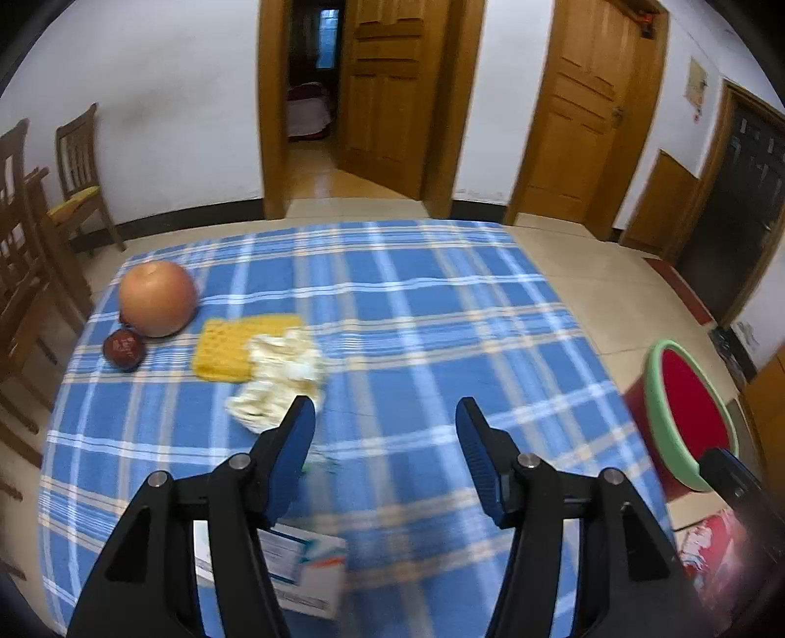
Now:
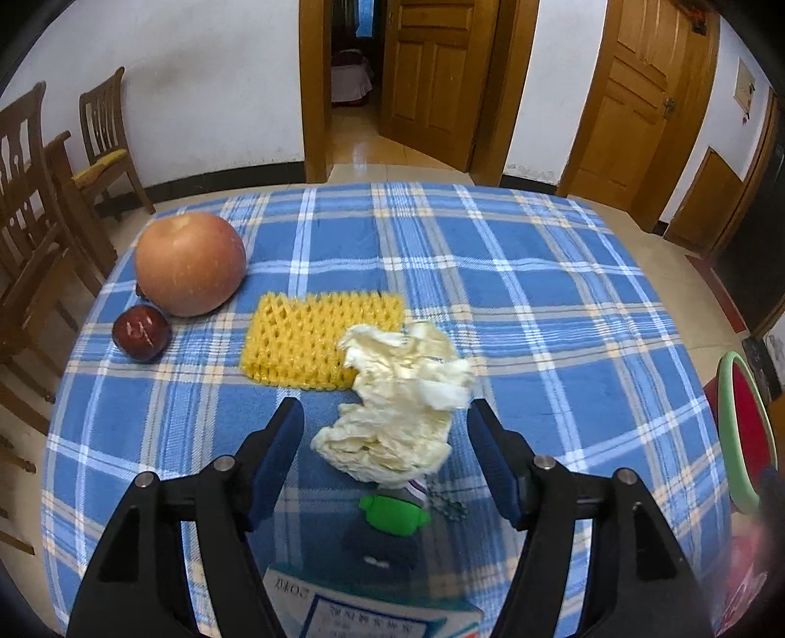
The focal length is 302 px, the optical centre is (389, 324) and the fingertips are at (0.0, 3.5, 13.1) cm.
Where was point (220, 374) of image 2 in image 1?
[179, 376]
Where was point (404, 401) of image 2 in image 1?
[280, 378]
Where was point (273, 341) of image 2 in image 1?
[213, 351]
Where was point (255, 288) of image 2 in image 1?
[204, 316]
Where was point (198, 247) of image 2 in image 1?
[163, 287]
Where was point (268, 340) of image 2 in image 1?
[210, 350]
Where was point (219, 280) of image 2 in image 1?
[177, 311]
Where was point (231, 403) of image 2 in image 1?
[186, 395]
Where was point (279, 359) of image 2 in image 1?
[218, 363]
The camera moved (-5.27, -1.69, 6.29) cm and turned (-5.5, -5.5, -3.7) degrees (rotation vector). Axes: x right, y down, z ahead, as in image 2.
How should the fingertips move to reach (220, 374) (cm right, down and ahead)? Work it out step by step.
Match in image 1: (179, 376)
Lens distortion: too large to triangulate
Depth ~ 15.2 cm
Right of the camera ~ -9.7 cm
Down from the camera ~ 2.8 cm
From the fingertips = (right, down, depth) - fingertips = (-9.7, 2.8, 15.2) - (0.0, 3.5, 13.1) = (-9.7, -0.7, 2.1) cm
Would the fingertips close on that exact spot? no
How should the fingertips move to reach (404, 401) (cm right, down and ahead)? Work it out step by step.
Match in image 1: (280, 378)
Lens distortion: too large to triangulate
Depth ~ 10.5 cm
Right of the camera = (x - centre x) * depth / focal length = (404 - 389) * 10.5 / 302 = 0.5 cm
Down from the camera = (y - centre y) * depth / focal length = (401 - 324) * 10.5 / 302 = 2.7 cm
From the fingertips = (right, down, depth) - fingertips = (0.5, 2.7, 10.5) - (0.0, 3.5, 13.1) = (0.5, -0.8, -2.6) cm
Would the fingertips close on that exact spot? maybe
